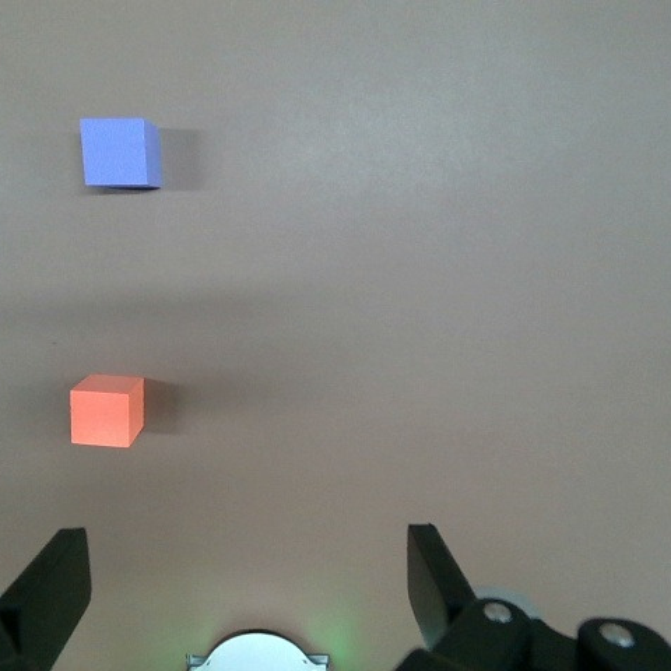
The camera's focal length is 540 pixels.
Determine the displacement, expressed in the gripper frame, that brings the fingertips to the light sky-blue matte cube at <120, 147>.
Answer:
13.8 centimeters to the left, 19.7 centimeters up and 36.6 centimeters forward
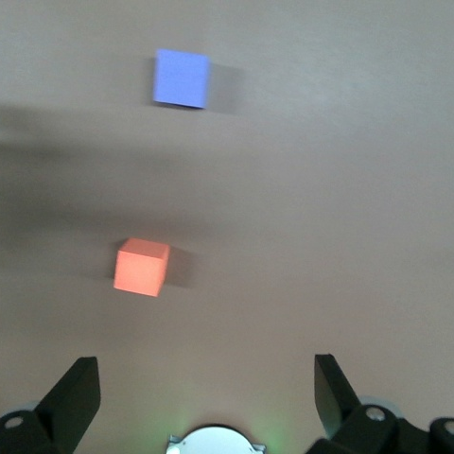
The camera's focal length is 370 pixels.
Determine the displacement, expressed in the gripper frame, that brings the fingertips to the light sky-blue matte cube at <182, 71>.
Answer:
4.6 centimeters to the left, 21.6 centimeters up and 30.4 centimeters forward
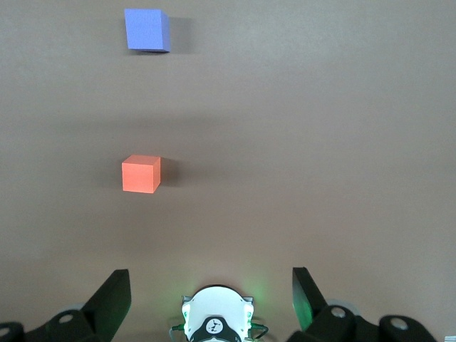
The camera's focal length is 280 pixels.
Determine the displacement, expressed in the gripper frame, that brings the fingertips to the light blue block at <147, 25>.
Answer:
12.2 centimeters to the left, 26.7 centimeters up and 32.3 centimeters forward
